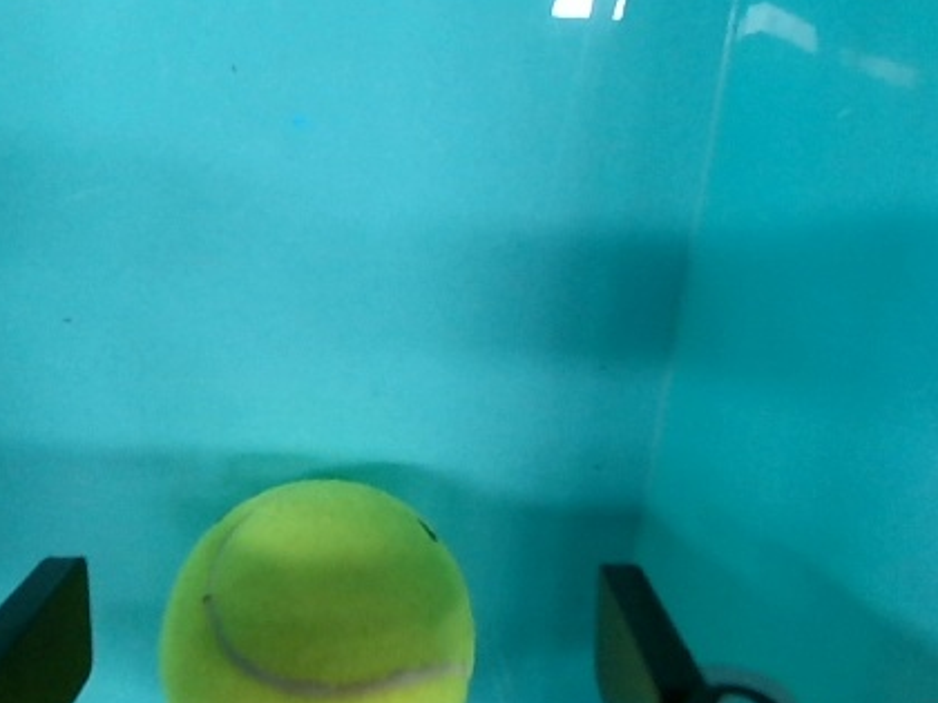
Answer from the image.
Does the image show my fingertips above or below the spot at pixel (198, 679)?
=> The fingertips appear above the spot at pixel (198, 679) in the image.
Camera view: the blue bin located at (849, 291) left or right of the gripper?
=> Right, that's it.
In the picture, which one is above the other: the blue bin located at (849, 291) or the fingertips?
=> The blue bin located at (849, 291) appears above the fingertips in the picture.
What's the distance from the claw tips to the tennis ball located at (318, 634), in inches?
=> My estimate: 0.4in.
